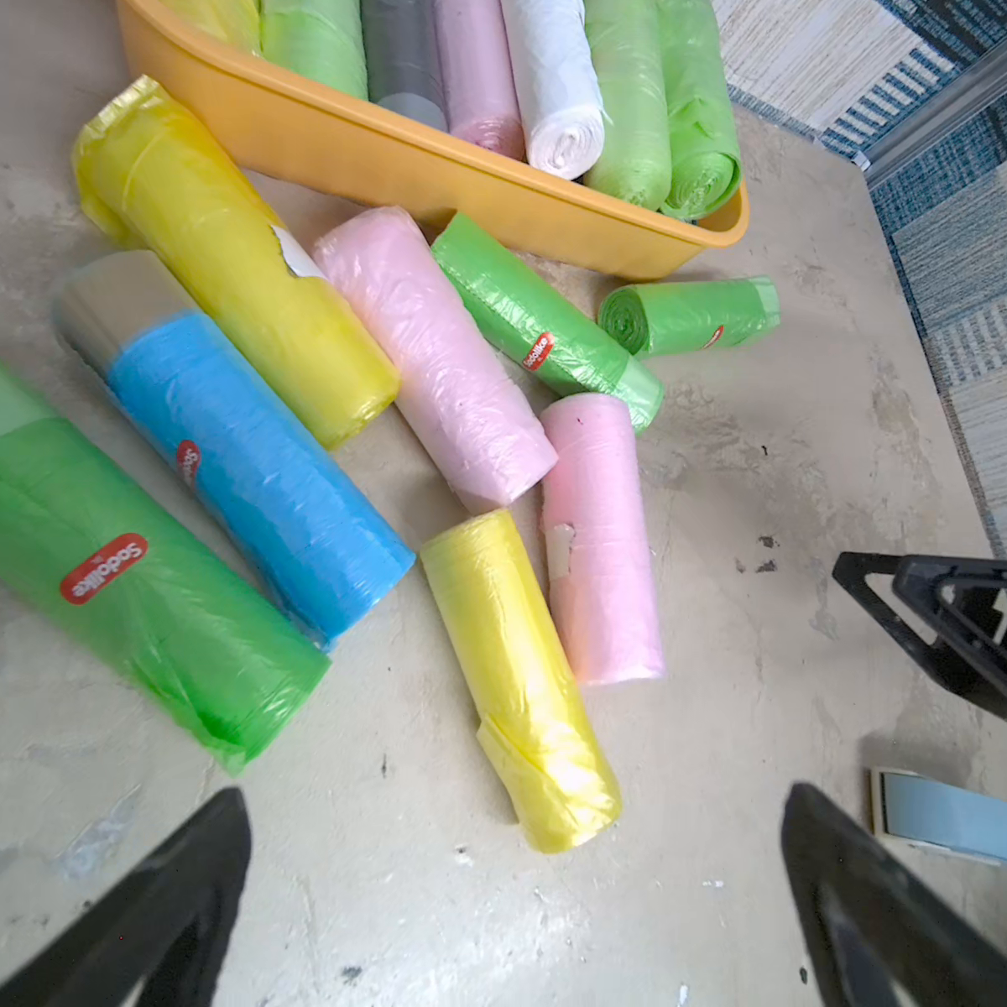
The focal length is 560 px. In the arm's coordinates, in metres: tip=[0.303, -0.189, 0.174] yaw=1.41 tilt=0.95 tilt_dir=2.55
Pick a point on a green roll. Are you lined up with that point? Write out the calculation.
Green roll: pixel (88, 558)
Going straight down, the gripper lands at: (320, 758)
Error right in the image ~ -0.082 m
Error up in the image ~ 0.056 m
Image right, in the arm's axes = (cos(yaw), sin(yaw)) = (cos(1.41), sin(1.41)) = (0.160, 0.987)
Image up, in the arm's axes = (-sin(yaw), cos(yaw)) = (-0.987, 0.160)
Move = error right * image right + error up * image up = -0.082 * (0.160, 0.987) + 0.056 * (-0.987, 0.160) = (-0.068, -0.072) m
Target = tip + move = (0.303, -0.189) + (-0.068, -0.072) = (0.235, -0.261) m
Distance to move = sqrt((-0.068)**2 + (-0.072)**2) = 0.099 m
Lined up (within 0.02 m)? 0.099 >= 0.02, so no
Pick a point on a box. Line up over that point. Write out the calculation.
Box: pixel (421, 172)
Going straight down, the gripper lands at: (320, 758)
Error right in the image ~ 0.005 m
Error up in the image ~ 0.231 m
Image right, in the arm's axes = (cos(yaw), sin(yaw)) = (cos(1.41), sin(1.41)) = (0.160, 0.987)
Image up, in the arm's axes = (-sin(yaw), cos(yaw)) = (-0.987, 0.160)
Move = error right * image right + error up * image up = 0.005 * (0.160, 0.987) + 0.231 * (-0.987, 0.160) = (-0.227, 0.042) m
Target = tip + move = (0.303, -0.189) + (-0.227, 0.042) = (0.076, -0.147) m
Distance to move = sqrt((-0.227)**2 + 0.042**2) = 0.231 m
Lined up to begin with (within 0.02 m)? 0.231 >= 0.02, so no
